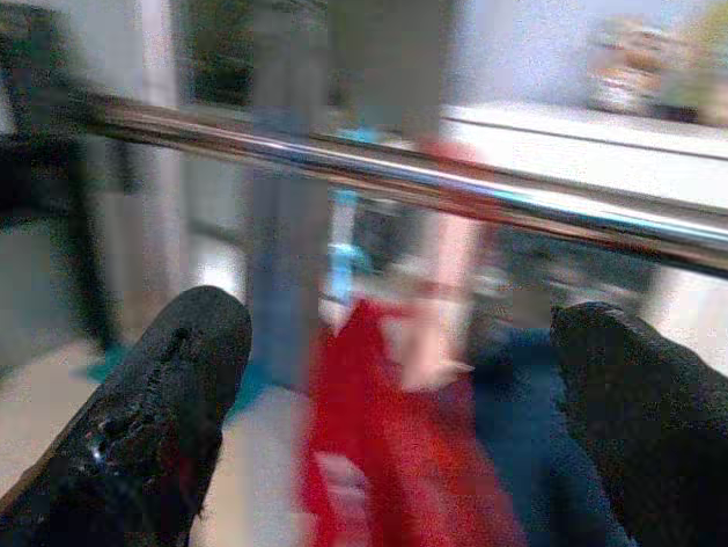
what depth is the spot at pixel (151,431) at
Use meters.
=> about 0.06 m
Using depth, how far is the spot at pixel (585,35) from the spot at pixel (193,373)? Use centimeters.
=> about 96 cm
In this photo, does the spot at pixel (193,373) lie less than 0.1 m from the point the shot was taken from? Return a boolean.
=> true
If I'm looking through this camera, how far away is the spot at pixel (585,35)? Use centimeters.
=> about 82 cm
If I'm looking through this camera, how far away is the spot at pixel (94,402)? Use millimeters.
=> about 64 mm
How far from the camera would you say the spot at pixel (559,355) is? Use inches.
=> about 4 in
